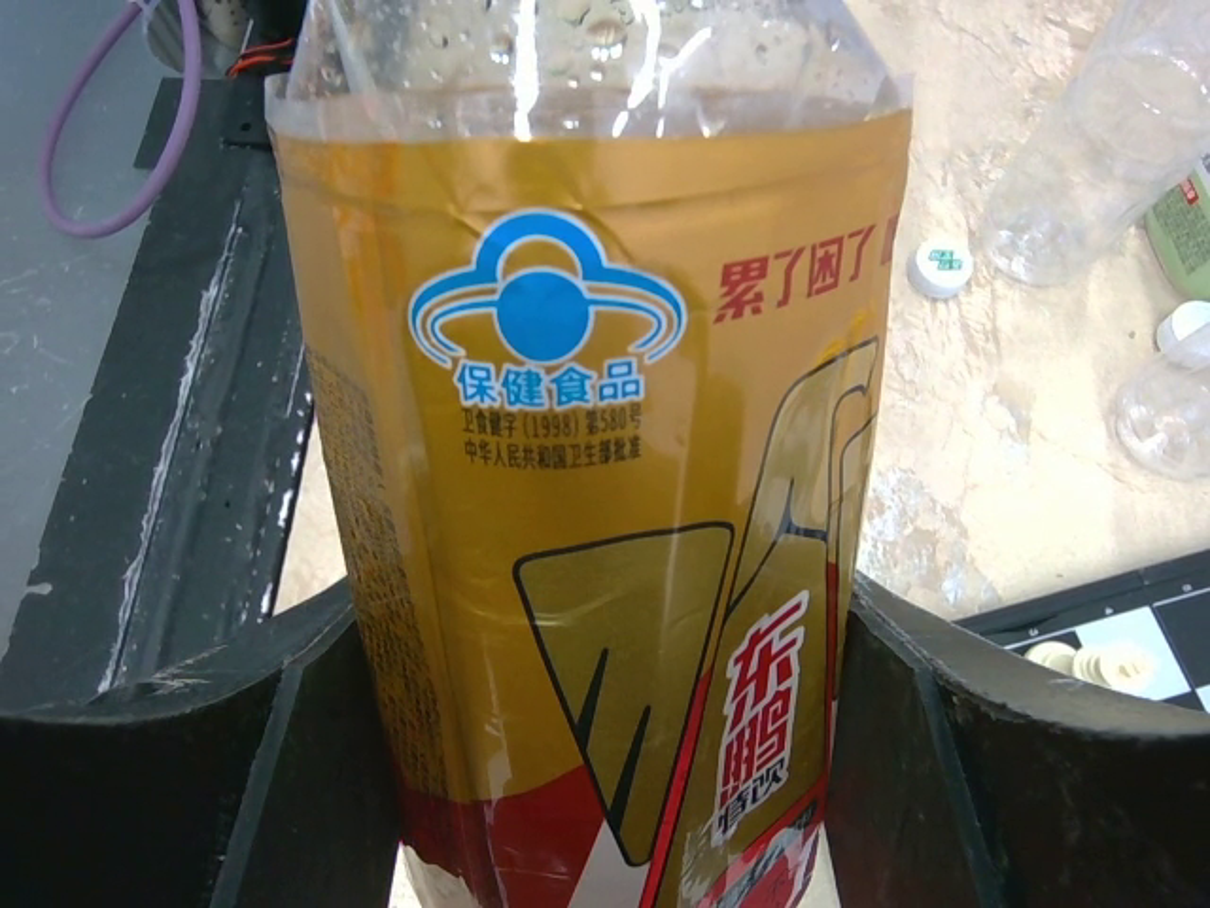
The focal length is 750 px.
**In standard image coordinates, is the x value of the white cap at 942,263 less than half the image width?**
no

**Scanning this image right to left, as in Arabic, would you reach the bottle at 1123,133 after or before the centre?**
before

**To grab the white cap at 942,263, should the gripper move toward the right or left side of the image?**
right

